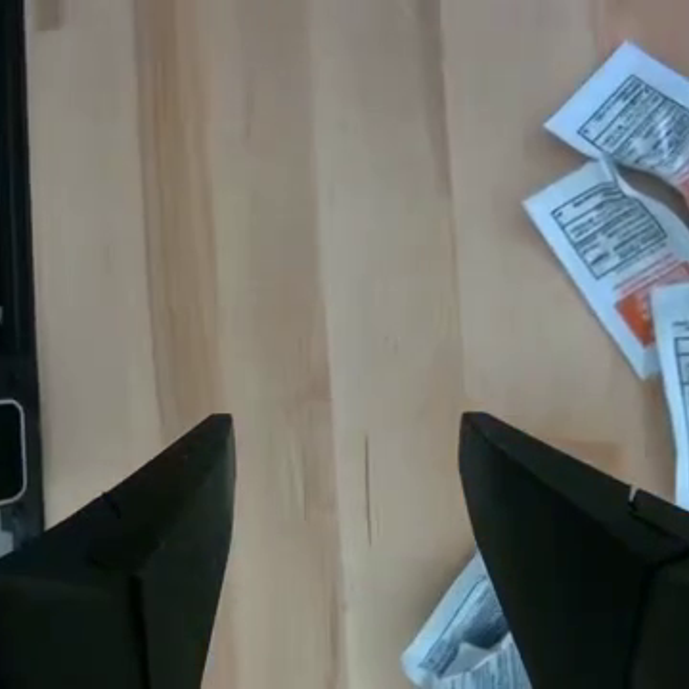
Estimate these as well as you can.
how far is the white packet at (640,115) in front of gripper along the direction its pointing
~0.09 m
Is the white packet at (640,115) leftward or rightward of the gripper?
right
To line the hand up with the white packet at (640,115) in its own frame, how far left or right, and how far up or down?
right: 0.09 m and up: 0.05 m
